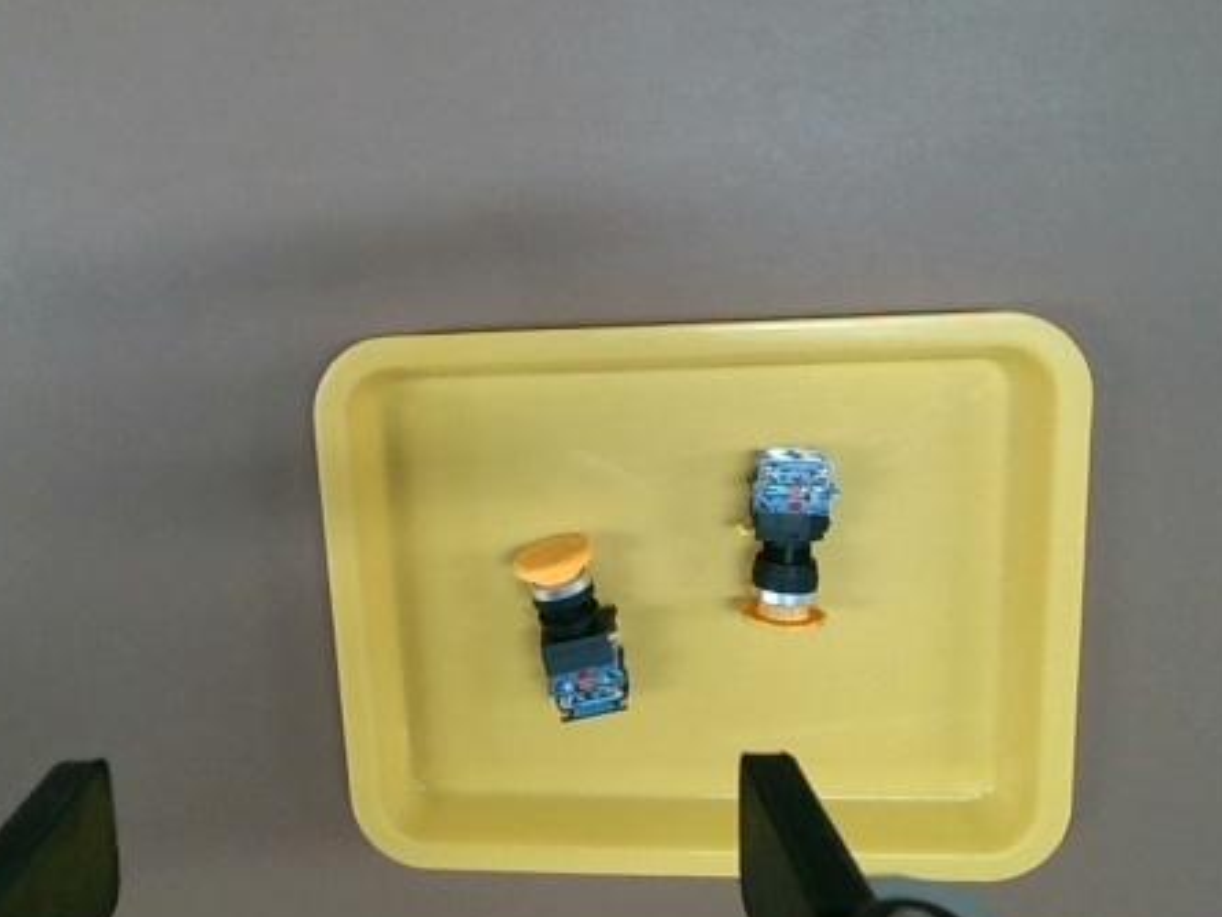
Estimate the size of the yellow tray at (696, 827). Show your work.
True span ≈ 33.3 cm
Edge pixels: (330, 597), (1083, 597)
Apparent span = 1083 − 330 = 753 px
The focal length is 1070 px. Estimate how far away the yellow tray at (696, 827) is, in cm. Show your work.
Distance from the camera = focal length × true span / apparent span = 1070 × 33.3 / 753 = 47.3 cm
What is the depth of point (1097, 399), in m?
0.46
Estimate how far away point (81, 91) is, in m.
0.49
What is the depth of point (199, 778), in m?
0.56
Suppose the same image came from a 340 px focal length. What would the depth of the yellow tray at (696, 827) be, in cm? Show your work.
Distance from the camera = focal length × true span / apparent span = 340 × 33.3 / 753 = 15.0 cm
